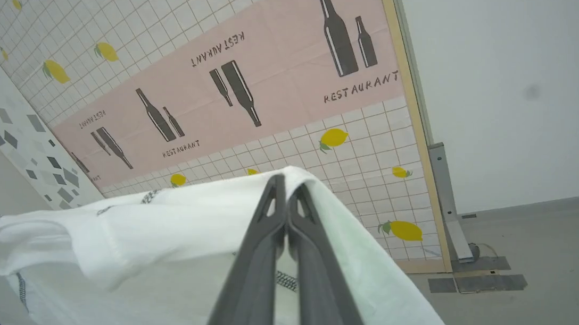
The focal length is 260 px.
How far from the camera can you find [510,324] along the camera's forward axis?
0.66m

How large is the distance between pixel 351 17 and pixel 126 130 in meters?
0.80

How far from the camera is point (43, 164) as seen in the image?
1.15 meters

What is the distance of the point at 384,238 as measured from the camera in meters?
0.84

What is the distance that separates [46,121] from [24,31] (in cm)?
35.5

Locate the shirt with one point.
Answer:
(149, 244)

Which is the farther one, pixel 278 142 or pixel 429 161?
pixel 278 142

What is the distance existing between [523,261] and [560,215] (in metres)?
0.22

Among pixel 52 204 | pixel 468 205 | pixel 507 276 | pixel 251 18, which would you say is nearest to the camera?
pixel 251 18

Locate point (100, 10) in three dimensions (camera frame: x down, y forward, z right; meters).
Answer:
(-0.419, 0.675, -0.520)

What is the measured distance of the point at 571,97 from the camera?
0.67 m

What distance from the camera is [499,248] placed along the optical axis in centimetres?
83.7

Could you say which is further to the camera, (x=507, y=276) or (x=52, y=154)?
(x=52, y=154)

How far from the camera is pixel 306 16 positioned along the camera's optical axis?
1.876 feet

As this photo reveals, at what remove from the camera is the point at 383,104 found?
62.6 centimetres

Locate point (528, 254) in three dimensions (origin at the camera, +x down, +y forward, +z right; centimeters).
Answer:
(27.3, 78.7, 71.0)

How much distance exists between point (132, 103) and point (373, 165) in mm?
762

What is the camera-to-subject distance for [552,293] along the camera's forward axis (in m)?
0.68
